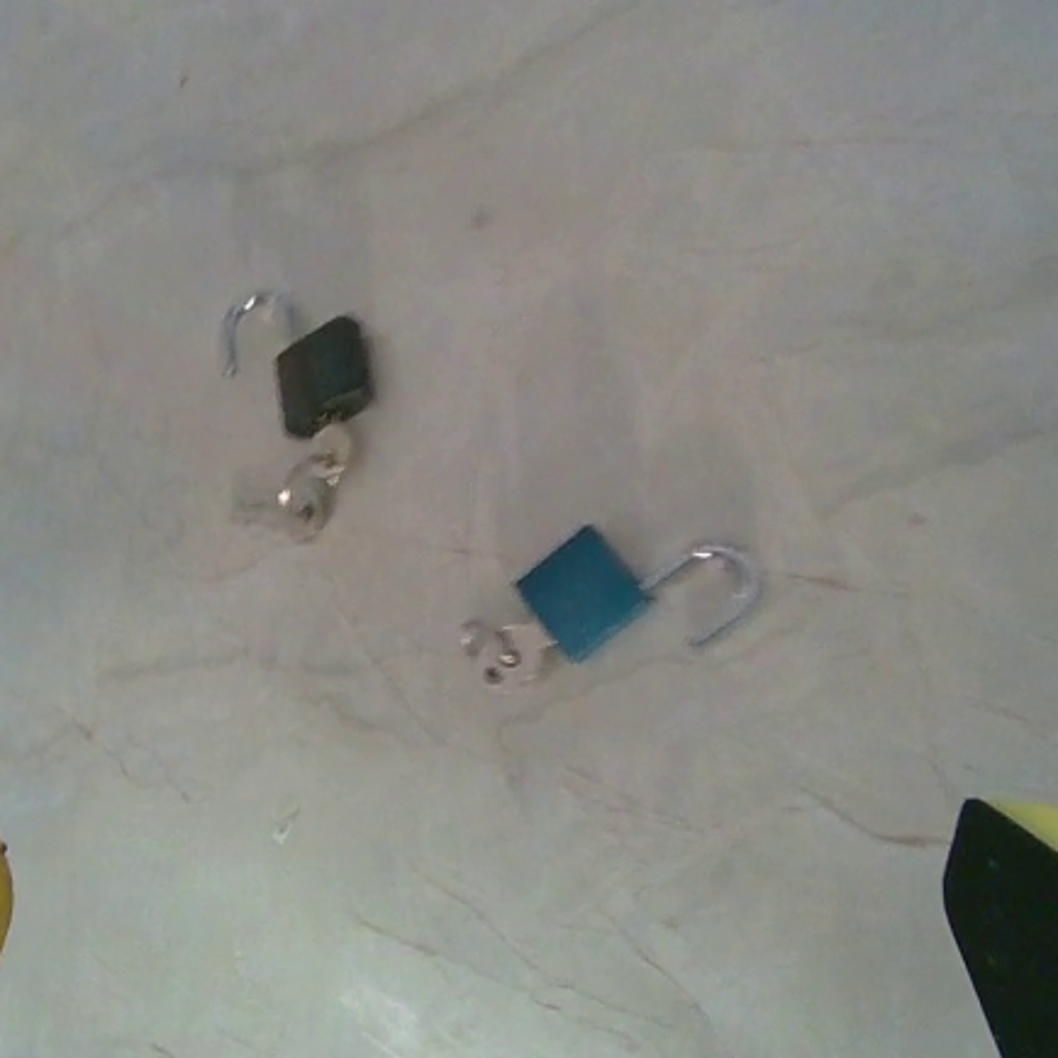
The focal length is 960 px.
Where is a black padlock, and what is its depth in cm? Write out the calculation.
Pixel: (323, 369)
Endpoints: (304, 337), (344, 421)
Apparent span = √((344 − 304)² + (421 − 337)²) = 93 px
Real span ≈ 3.0 cm
Depth = focal length × real span ÷ apparent span = 960 × 3.0 ÷ 93 = 31.0 cm
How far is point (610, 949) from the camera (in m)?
0.213
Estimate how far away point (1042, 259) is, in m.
0.208
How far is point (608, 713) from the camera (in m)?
0.228
